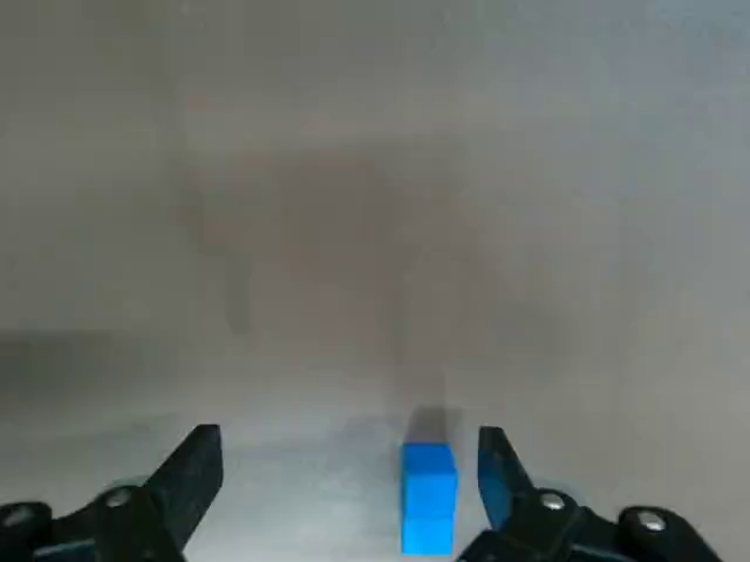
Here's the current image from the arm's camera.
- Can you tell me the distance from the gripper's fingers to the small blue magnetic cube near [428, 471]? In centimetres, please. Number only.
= 3.4
